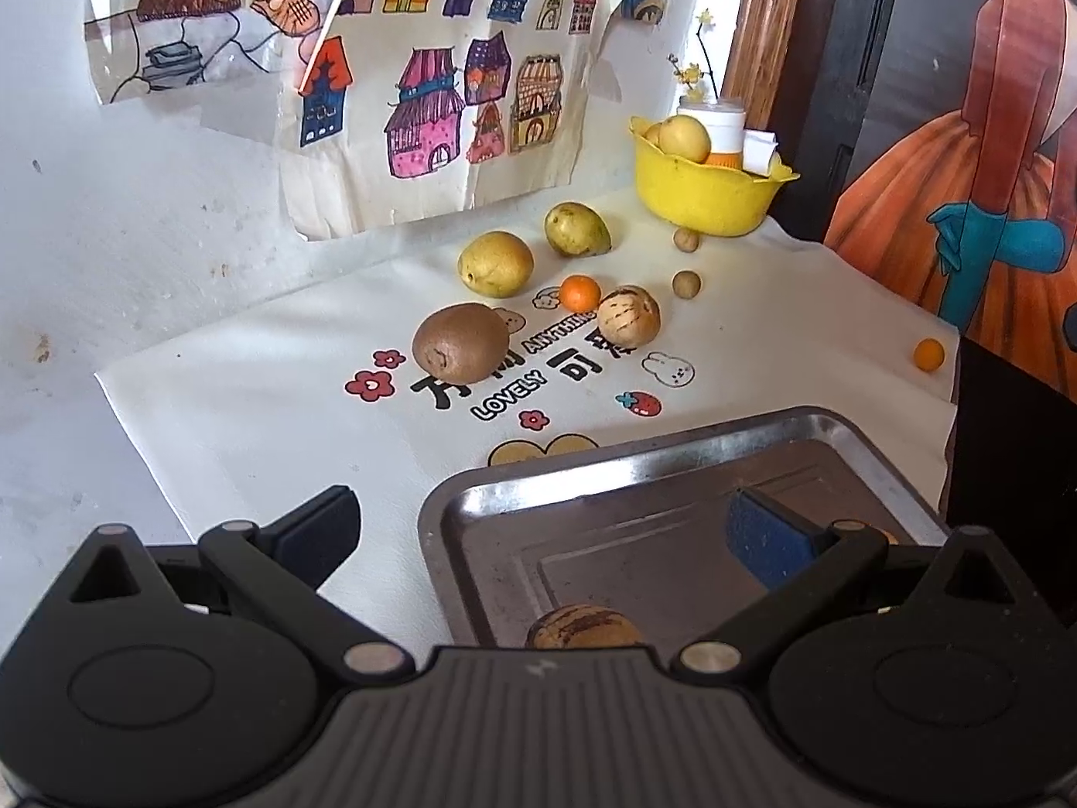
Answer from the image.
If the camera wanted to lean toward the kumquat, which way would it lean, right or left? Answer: right
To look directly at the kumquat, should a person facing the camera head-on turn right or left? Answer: left
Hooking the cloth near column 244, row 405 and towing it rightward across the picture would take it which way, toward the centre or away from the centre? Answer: toward the centre
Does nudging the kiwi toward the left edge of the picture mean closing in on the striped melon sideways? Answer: no
